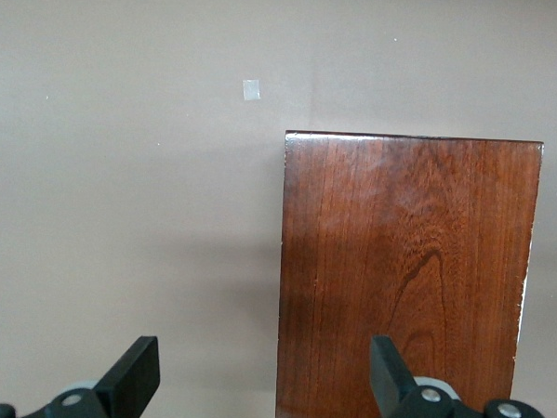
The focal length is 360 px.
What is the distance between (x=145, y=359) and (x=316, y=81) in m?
0.490

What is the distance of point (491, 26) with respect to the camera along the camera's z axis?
1.735ft

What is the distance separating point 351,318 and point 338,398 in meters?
0.093

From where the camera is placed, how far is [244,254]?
0.579 m

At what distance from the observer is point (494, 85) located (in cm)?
54.0

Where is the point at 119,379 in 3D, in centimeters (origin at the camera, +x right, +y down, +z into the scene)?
(-5.2, 5.6, 11.8)

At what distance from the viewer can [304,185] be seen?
356 mm

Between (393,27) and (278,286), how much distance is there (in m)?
0.436

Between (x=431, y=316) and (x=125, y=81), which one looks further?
(x=125, y=81)

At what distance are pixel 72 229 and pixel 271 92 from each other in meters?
0.384

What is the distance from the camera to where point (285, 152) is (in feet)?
1.159

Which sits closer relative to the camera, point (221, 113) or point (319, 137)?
point (319, 137)

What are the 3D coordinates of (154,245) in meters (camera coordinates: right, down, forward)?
(-0.198, 0.059, 0.582)

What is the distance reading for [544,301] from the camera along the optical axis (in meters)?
0.581

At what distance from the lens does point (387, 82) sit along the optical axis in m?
0.543

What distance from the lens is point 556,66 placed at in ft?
1.751

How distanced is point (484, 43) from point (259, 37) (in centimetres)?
33.7

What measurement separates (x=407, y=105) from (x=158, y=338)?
1.800 ft

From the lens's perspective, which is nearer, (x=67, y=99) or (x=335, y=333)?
(x=335, y=333)

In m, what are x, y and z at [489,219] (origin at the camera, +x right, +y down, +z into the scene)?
(0.214, 0.011, 0.357)

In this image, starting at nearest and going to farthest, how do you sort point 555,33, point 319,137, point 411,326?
1. point 319,137
2. point 411,326
3. point 555,33

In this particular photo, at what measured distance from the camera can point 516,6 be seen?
52.4 cm

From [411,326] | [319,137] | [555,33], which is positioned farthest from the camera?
[555,33]
